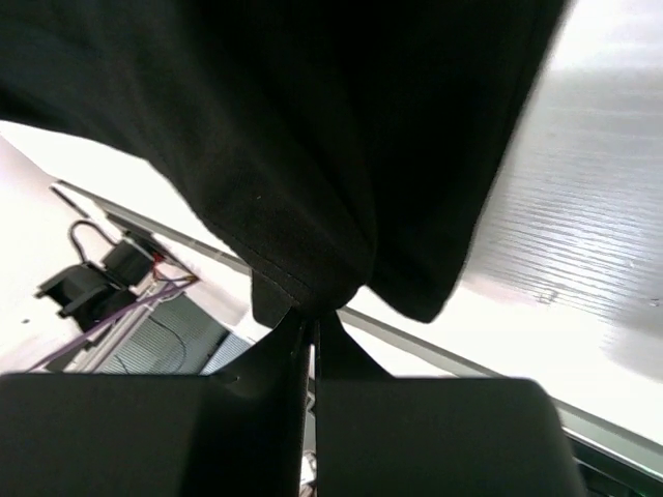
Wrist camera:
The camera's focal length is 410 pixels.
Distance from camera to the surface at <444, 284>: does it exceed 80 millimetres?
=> Yep.
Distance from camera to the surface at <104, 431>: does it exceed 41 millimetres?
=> Nope.
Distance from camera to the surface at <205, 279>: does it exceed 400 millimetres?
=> Yep.
